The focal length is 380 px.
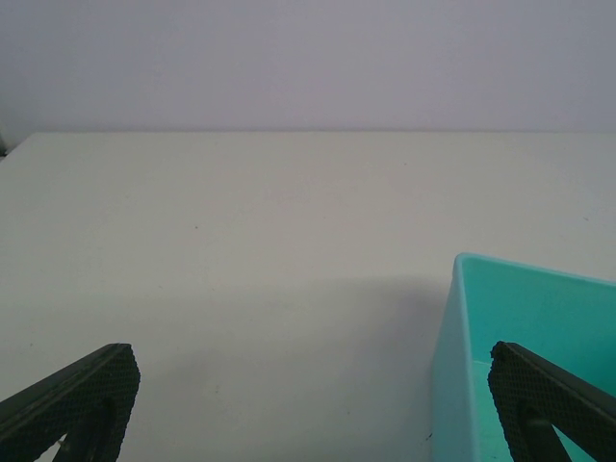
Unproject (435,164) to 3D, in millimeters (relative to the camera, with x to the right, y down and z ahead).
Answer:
(140, -77, 410)

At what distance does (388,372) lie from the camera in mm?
207

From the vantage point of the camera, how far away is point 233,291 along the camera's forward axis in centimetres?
24.8

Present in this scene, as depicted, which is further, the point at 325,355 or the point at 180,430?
the point at 325,355

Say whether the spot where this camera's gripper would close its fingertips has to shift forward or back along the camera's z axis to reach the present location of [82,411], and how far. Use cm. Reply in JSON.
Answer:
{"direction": "back", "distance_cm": 2.0}

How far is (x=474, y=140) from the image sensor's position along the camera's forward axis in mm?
470

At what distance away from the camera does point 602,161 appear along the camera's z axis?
1.454 feet

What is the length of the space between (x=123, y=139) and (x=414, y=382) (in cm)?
39.0

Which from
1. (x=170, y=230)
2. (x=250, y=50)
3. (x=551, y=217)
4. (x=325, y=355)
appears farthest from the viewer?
(x=250, y=50)

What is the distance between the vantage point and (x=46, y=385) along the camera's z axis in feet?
0.228

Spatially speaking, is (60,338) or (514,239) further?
(514,239)

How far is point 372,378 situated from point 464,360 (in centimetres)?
7.5

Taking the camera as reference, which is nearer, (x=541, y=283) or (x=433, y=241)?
(x=541, y=283)

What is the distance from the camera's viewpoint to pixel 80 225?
0.295 meters

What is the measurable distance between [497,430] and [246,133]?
1.251 ft

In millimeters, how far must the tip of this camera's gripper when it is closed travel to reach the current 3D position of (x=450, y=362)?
93

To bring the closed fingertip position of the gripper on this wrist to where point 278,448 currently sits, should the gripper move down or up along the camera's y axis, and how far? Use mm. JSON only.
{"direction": "down", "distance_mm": 64}

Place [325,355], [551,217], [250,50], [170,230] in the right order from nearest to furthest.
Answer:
[325,355], [170,230], [551,217], [250,50]

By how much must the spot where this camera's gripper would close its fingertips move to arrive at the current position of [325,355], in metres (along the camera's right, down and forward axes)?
(0.010, 0.034, 0.118)

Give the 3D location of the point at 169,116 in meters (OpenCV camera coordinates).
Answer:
(-0.161, -0.139, 0.442)

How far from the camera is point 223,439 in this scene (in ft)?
0.572

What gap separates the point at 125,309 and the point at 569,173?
0.453 m

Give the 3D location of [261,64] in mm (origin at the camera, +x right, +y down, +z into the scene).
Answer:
(-50, -189, 416)

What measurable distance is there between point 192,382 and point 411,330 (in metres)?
0.129

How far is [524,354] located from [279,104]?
1.359 ft

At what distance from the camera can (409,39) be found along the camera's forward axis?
0.416 m

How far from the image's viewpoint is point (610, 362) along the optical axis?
188mm
